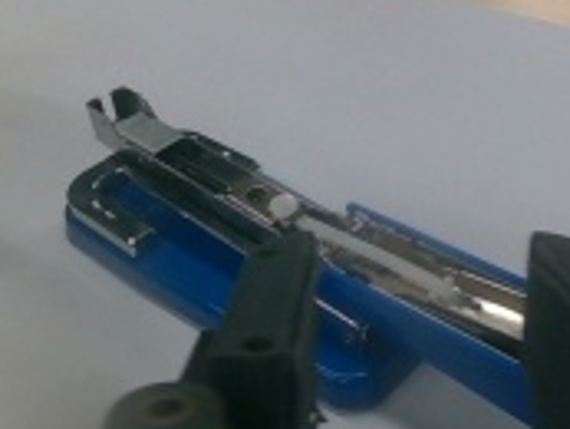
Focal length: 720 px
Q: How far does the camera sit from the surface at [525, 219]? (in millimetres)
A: Approx. 222 millimetres
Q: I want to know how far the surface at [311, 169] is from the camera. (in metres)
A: Approx. 0.261 metres
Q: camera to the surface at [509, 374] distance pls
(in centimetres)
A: Approx. 14.3 centimetres
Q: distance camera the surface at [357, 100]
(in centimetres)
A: Approx. 29.6 centimetres
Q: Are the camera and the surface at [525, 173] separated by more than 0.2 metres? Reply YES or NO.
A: YES
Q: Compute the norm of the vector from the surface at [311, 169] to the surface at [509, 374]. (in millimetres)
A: Approx. 133 millimetres
